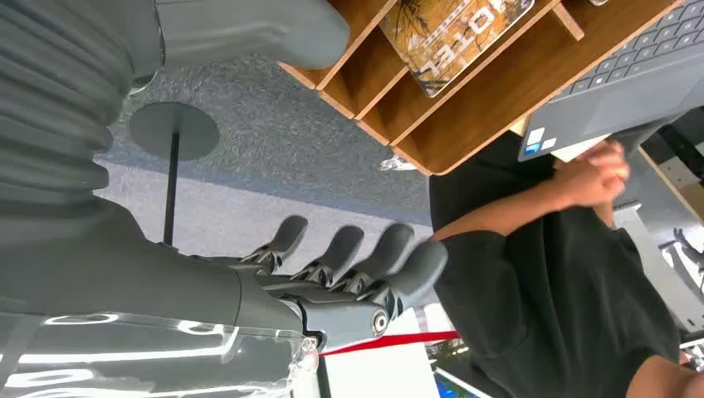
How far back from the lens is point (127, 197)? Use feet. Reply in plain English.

5.0 feet.

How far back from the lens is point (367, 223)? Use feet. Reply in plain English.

7.0 feet.

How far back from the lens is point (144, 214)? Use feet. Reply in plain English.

5.4 feet.

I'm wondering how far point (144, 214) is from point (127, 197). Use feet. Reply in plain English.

That's roughly 0.5 feet.

